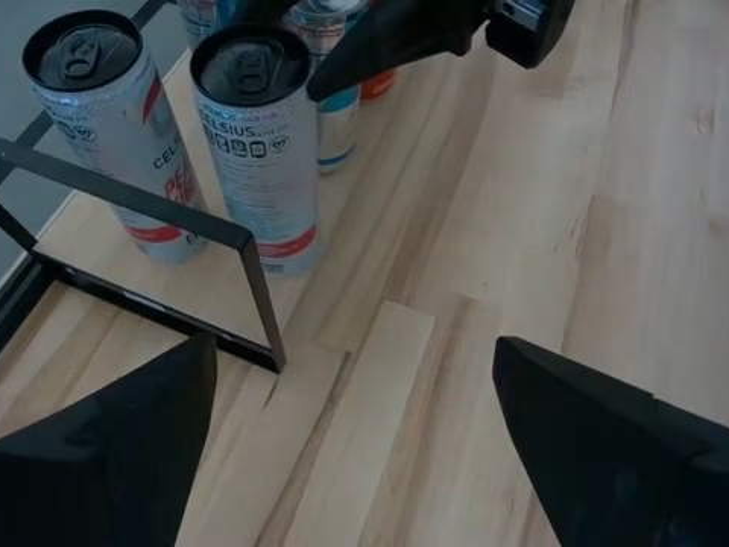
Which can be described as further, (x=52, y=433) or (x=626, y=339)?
(x=626, y=339)

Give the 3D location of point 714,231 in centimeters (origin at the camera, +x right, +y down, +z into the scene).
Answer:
(29.2, -3.5, 43.5)

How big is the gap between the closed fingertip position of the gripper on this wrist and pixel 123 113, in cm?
18.4

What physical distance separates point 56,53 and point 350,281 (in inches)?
9.60

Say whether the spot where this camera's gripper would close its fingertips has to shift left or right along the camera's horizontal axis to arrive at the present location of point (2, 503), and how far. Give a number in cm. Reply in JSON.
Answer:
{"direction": "left", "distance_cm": 3.1}

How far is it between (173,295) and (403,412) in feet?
0.584

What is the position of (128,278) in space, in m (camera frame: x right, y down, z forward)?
(-0.166, 0.004, 0.331)

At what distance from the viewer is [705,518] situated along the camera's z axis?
0.203 ft

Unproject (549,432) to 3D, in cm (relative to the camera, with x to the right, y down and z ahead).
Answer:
(3.3, 2.9, 9.1)

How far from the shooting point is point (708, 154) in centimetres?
47.7

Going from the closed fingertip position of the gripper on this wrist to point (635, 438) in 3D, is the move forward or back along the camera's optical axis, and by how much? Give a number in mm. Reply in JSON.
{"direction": "back", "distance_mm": 38}

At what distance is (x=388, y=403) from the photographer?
1.141 ft

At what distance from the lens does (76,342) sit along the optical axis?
0.351 metres

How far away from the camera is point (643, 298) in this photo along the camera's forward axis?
0.401 m

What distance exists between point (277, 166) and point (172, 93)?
0.235m

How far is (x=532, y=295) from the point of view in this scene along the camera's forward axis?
396 mm

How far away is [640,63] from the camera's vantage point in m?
0.534

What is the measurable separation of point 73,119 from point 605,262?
1.275 ft

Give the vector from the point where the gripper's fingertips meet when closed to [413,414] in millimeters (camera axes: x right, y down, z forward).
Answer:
(33, 78, 236)

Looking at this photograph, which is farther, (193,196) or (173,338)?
(173,338)

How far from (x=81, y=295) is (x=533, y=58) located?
35.0cm

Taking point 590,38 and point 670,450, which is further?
point 590,38

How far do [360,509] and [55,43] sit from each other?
1.019ft

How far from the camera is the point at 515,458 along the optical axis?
337 mm

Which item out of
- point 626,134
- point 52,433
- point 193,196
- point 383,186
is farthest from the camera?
point 626,134

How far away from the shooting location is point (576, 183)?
45.2 cm

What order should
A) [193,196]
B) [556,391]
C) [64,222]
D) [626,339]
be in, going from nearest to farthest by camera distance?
[556,391]
[193,196]
[64,222]
[626,339]
